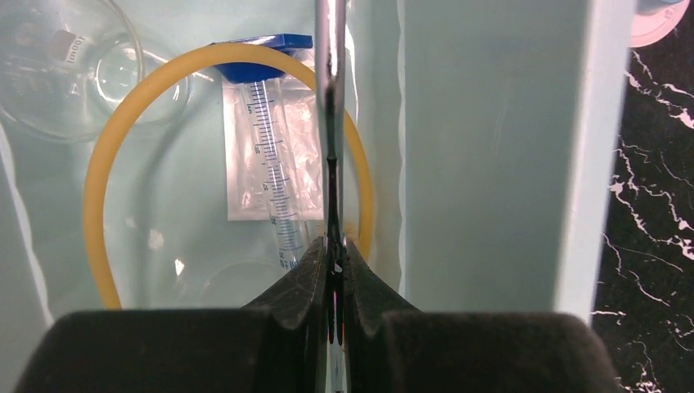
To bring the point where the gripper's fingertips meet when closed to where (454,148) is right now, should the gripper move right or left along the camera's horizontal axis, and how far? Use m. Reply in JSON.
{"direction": "right", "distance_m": 0.044}

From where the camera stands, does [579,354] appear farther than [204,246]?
No

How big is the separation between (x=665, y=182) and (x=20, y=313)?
0.39 metres

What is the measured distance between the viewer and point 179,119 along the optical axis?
193 millimetres

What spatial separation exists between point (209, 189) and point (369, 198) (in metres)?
0.09

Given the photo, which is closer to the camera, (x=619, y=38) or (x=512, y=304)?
(x=619, y=38)

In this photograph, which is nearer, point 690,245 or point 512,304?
point 512,304

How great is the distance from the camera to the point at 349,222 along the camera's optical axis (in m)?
0.22

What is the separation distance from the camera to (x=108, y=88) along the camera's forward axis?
18.4cm

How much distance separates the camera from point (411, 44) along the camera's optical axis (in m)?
0.16

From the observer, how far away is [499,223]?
0.347 ft

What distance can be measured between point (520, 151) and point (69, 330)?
0.10 meters

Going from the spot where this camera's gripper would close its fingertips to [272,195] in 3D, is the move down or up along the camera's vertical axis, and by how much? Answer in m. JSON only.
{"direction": "up", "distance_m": 0.020}

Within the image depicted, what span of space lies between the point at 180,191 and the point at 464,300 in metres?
0.16

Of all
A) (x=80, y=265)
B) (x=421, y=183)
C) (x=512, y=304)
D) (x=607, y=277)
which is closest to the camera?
(x=512, y=304)

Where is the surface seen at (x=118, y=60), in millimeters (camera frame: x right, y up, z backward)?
(-116, 73, -182)

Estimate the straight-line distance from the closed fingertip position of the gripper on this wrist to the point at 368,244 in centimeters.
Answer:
6.9

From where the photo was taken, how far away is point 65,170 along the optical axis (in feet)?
0.60

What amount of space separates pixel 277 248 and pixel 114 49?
5.40 inches

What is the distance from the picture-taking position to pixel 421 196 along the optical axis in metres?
0.17

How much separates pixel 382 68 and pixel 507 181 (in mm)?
112

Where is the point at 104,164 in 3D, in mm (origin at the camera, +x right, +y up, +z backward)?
(-89, 14, -132)

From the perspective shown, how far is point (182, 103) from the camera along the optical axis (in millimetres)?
191

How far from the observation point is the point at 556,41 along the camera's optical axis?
79 mm

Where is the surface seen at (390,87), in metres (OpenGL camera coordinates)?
(0.026, 0.059, -0.185)

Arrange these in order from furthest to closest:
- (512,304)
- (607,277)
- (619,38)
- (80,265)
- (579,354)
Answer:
(607,277)
(80,265)
(512,304)
(619,38)
(579,354)

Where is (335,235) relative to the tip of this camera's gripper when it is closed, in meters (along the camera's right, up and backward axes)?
(0.001, 0.005, 0.024)
